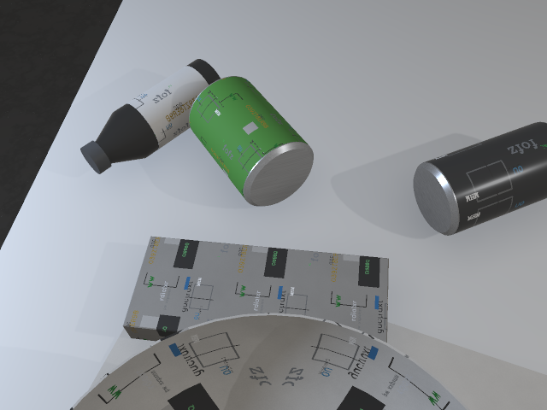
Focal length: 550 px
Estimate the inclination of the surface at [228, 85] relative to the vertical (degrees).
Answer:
83
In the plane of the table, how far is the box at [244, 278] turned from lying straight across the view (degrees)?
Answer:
8
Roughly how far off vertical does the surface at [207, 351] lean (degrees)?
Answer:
11
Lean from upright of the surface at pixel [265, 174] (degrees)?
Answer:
0
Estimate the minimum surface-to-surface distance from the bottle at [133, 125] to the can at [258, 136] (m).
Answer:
0.01
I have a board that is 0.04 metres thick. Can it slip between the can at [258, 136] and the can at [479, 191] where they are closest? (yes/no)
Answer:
yes
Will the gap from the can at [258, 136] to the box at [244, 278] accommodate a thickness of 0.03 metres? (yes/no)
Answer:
yes
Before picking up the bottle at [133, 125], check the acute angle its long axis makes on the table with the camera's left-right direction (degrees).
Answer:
44
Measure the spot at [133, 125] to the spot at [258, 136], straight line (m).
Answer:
0.13
